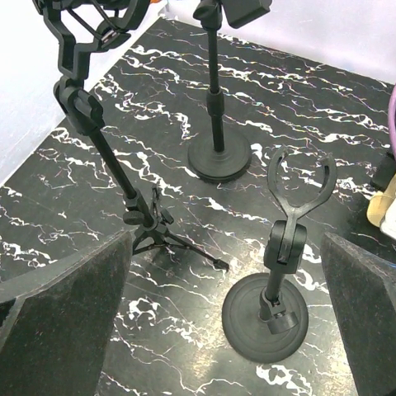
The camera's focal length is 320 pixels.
Question: how much further does the gripper need to advance to be level with the empty stand seen at (279, 248)
Answer: 0.011 meters.

Question: Are you pointing at the empty stand seen at (279, 248) closely enough that the miss is under 0.049 meters?
A) No B) Yes
Answer: B) Yes

